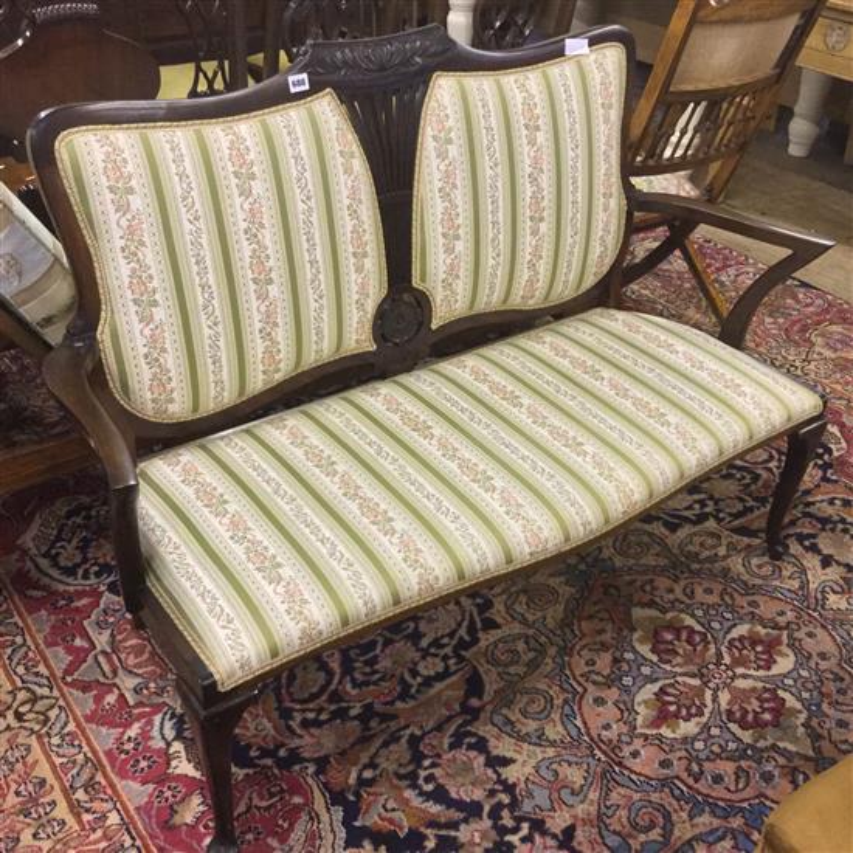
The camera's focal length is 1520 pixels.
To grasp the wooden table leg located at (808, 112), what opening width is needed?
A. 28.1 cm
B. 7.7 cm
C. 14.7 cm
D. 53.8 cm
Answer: B. 7.7 cm
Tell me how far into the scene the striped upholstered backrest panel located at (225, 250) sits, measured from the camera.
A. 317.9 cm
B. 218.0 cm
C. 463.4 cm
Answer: B. 218.0 cm
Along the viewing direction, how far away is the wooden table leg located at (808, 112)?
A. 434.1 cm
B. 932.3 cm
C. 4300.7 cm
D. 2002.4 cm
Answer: A. 434.1 cm
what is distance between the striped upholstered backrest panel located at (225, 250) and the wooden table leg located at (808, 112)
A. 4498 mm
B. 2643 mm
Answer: B. 2643 mm
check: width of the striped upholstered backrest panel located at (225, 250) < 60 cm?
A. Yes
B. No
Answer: A. Yes
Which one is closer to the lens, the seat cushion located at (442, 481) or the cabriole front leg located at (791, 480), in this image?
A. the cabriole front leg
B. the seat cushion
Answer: B. the seat cushion
